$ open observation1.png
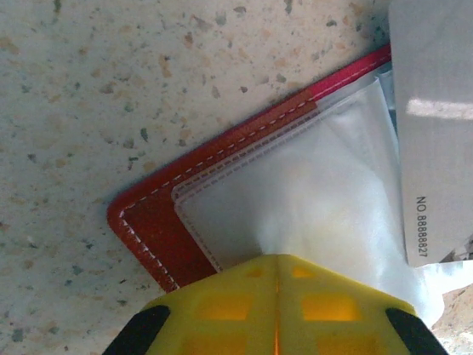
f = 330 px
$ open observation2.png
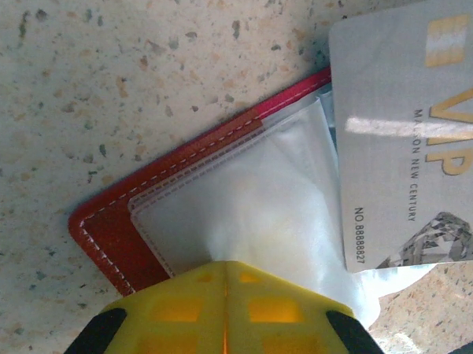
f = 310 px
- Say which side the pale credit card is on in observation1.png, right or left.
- Right
